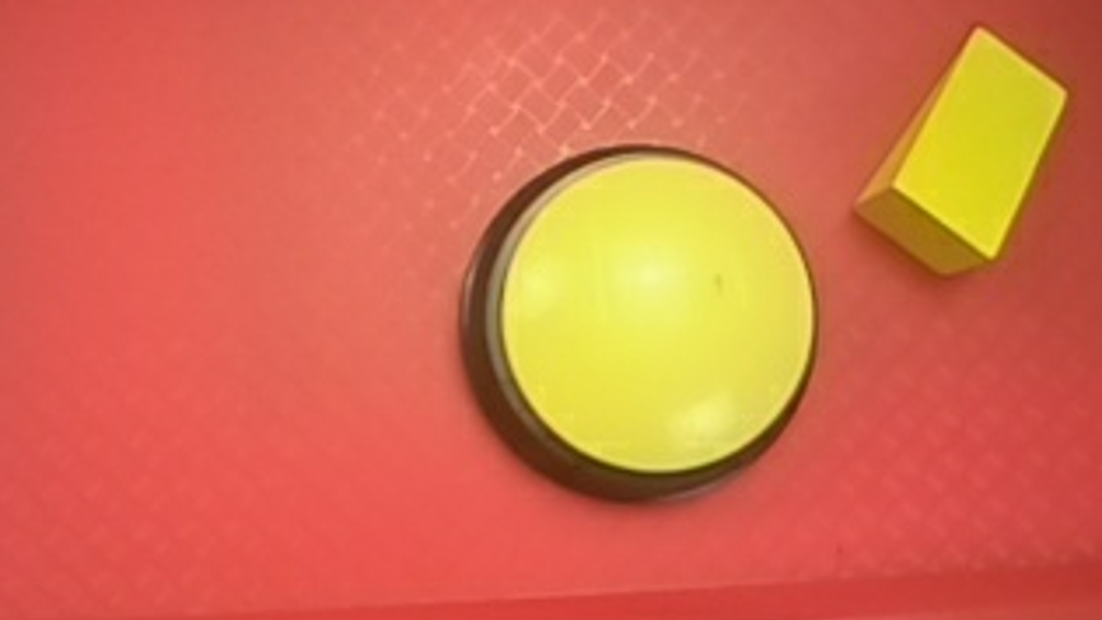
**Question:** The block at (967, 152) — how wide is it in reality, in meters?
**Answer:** Probably around 0.034m.

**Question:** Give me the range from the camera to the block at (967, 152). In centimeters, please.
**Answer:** Maybe 27.7cm.

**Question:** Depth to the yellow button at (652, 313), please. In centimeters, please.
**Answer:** Around 26.2cm.

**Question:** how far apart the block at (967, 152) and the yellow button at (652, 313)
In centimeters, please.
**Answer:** About 9.1cm apart.

